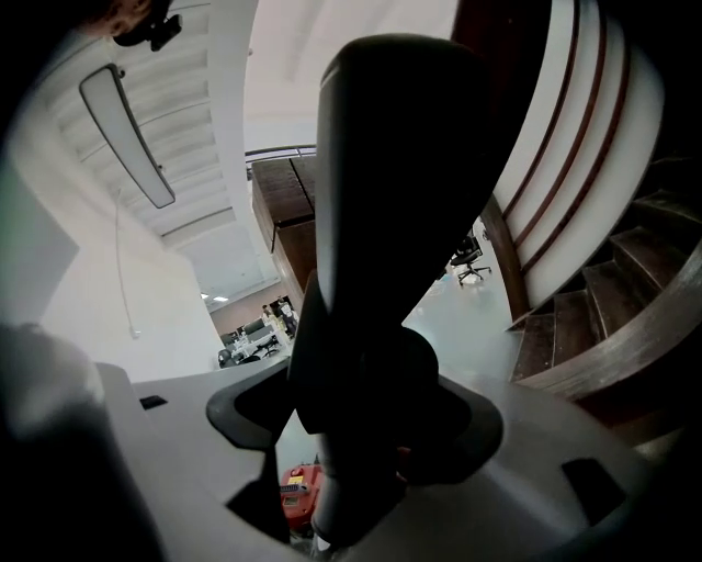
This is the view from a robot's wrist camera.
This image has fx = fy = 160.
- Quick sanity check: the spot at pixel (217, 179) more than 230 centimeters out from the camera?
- nope
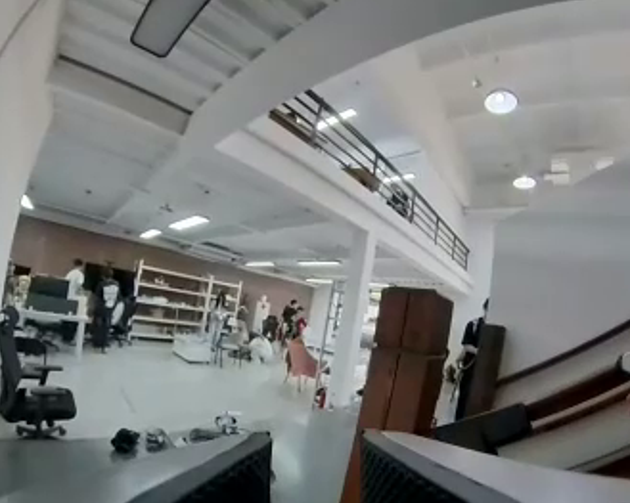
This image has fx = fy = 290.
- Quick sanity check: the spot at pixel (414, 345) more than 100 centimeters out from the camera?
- nope
